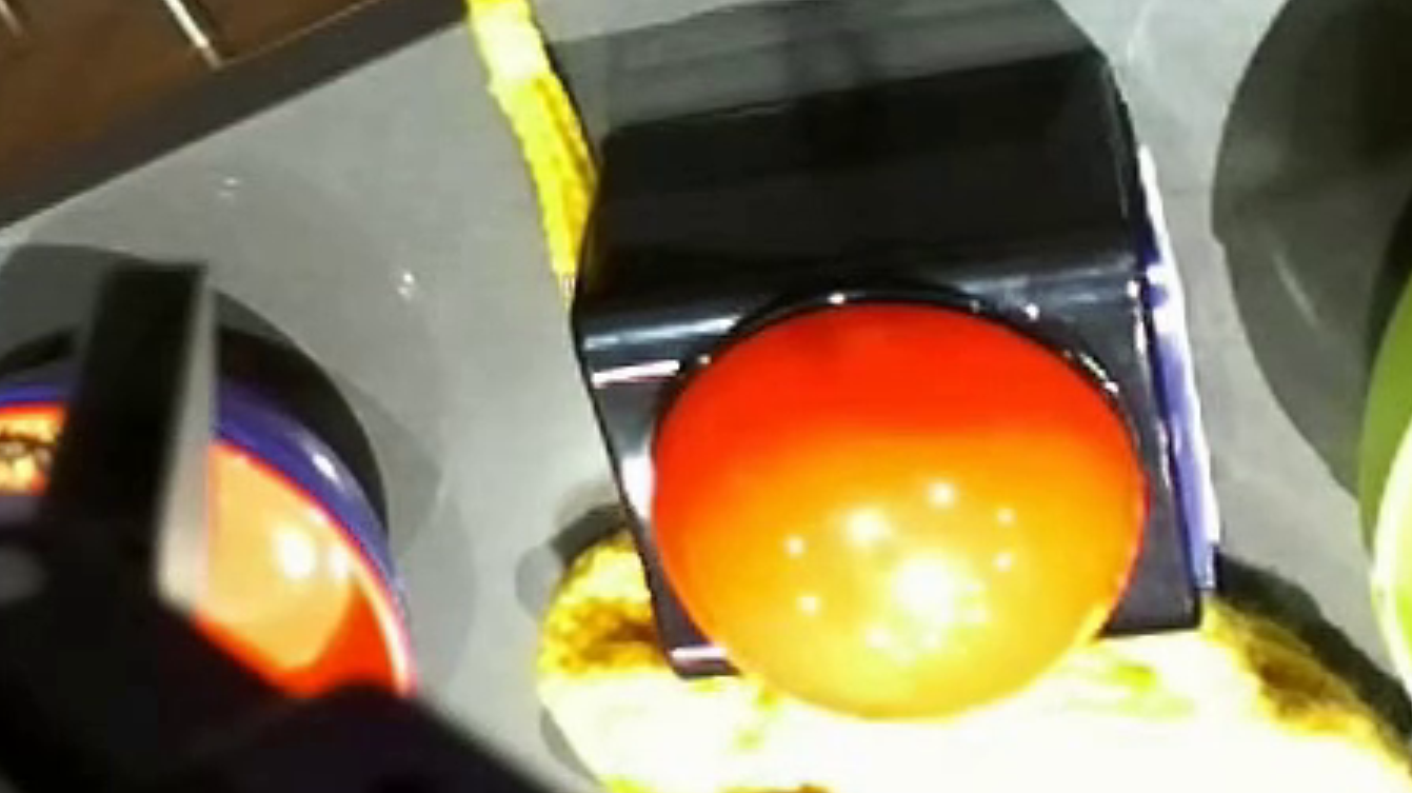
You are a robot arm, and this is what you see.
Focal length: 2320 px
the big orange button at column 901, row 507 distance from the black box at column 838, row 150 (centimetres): 9.0
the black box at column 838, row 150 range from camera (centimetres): 47.3
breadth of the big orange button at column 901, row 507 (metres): 0.092
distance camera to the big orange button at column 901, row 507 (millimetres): 407
